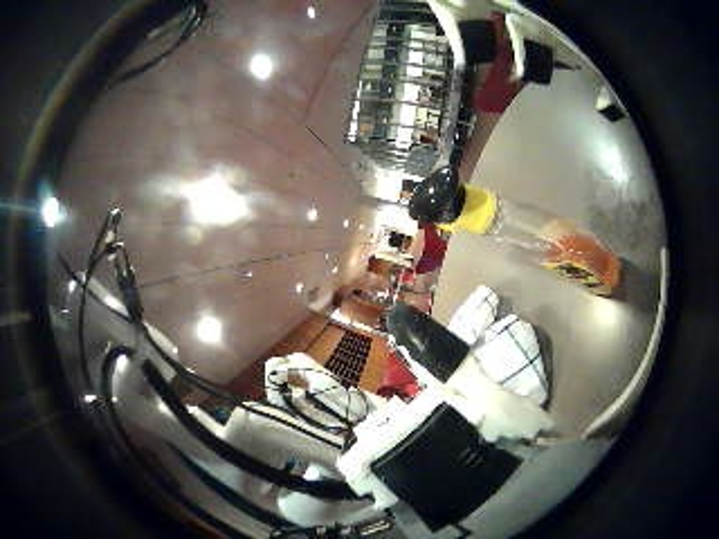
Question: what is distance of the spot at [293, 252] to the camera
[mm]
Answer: 2958 mm

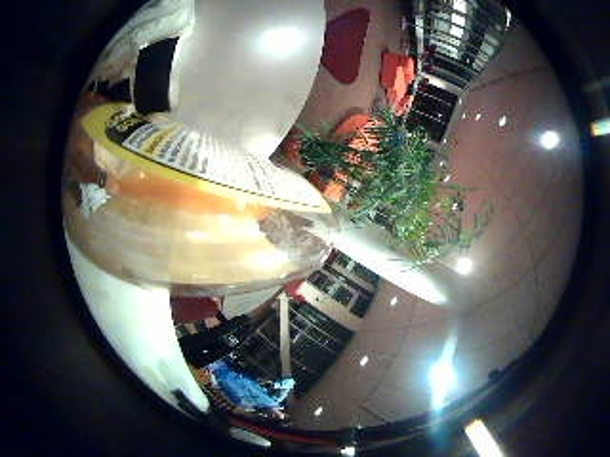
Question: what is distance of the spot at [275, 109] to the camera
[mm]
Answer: 408 mm

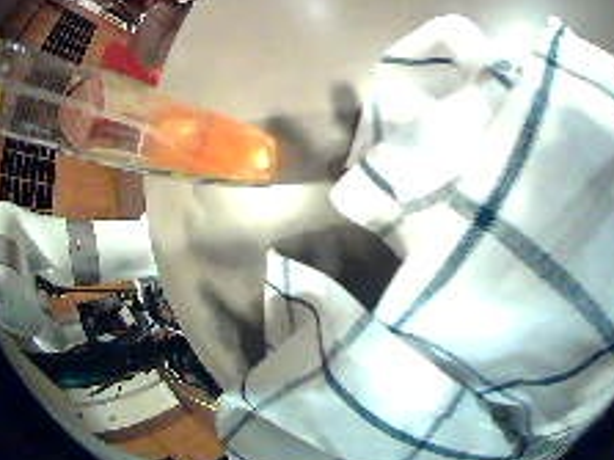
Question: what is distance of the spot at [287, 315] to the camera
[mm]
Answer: 134 mm

